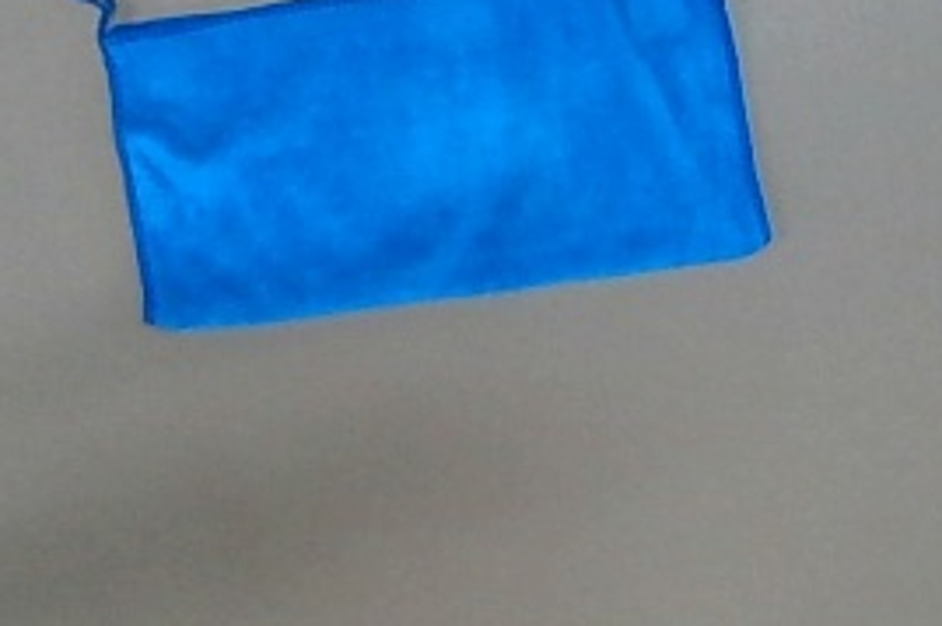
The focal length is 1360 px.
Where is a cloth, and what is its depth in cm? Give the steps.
Location: (516, 124)
Edges: (122, 159), (736, 76)
Size in the image = √((736 − 122)² + (159 − 76)²) = 620 px
Physical size ≈ 28.8 cm
Distance from the camera = focal length × physical size / size in the image = 1360 × 28.8 / 620 = 63.2 cm
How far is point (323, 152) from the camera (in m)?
0.635
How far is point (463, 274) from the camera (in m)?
0.640
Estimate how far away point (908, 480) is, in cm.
64.5
